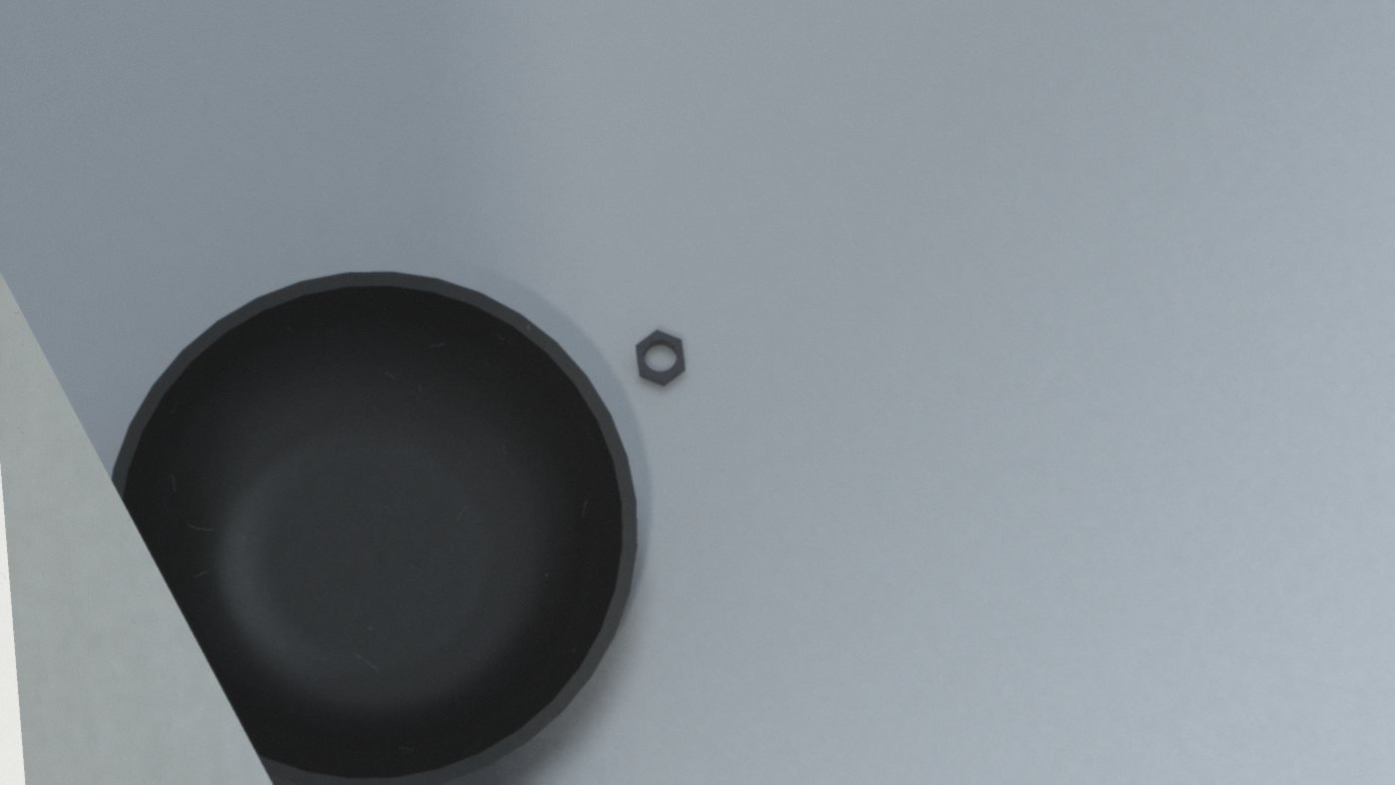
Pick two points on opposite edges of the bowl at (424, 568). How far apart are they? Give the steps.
Physical size ≈ 10.5 cm
Endpoints: (277, 290), (519, 746)
Apparent size = √((519 − 277)² + (746 − 290)²) = 516 px
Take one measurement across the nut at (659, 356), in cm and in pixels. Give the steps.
Physical size ≈ 1.2 cm
Endpoints: (656, 330), (664, 386)
Apparent size = √((664 − 656)² + (386 − 330)²) = 57 px
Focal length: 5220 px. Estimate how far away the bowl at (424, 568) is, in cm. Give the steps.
Distance from the camera = focal length × physical size / apparent size = 5220 × 10.5 / 516 = 106.2 cm
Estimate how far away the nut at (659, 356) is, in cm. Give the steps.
Distance from the camera = focal length × physical size / apparent size = 5220 × 1.2 / 57 = 109.9 cm
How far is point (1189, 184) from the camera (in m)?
1.09
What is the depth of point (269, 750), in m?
1.04
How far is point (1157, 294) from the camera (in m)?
1.08
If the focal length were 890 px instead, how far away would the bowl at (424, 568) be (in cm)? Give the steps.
Distance from the camera = focal length × physical size / apparent size = 890 × 10.5 / 516 = 18.1 cm
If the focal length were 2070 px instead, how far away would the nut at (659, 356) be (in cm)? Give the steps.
Distance from the camera = focal length × physical size / apparent size = 2070 × 1.2 / 57 = 43.6 cm
